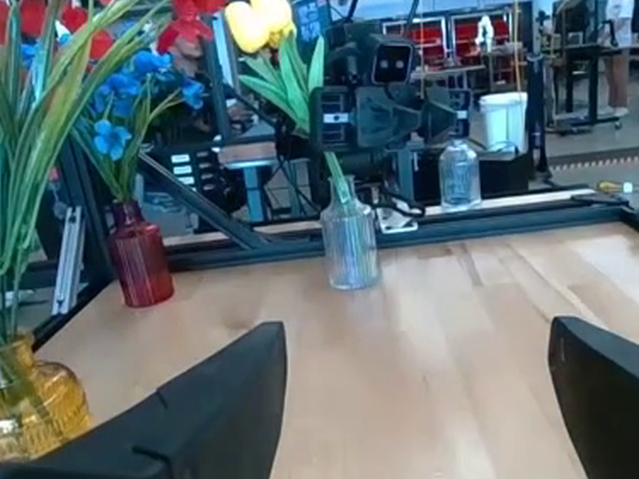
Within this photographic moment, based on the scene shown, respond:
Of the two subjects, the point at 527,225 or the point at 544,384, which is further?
the point at 527,225

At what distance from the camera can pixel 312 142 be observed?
0.59m

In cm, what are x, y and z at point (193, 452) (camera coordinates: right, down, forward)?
(-1.4, 2.5, 6.4)

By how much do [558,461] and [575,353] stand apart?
286 millimetres

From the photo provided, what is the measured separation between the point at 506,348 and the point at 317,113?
0.29m

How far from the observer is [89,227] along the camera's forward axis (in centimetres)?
76.8

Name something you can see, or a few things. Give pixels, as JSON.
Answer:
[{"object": "small dark-red glass vase", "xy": [138, 256]}]

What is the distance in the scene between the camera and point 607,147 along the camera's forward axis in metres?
4.71

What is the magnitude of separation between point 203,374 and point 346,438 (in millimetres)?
325

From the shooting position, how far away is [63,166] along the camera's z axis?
74.9 cm

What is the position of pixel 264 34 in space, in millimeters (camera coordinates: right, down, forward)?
(-59, -228, 628)

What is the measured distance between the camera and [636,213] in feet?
2.26

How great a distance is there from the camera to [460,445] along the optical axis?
0.35 meters

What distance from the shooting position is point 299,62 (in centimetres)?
61.8

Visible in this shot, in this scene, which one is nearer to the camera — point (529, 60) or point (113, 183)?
point (113, 183)

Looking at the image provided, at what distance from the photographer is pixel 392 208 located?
808mm

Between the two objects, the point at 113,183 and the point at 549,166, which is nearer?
the point at 113,183

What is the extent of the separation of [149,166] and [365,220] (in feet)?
1.04
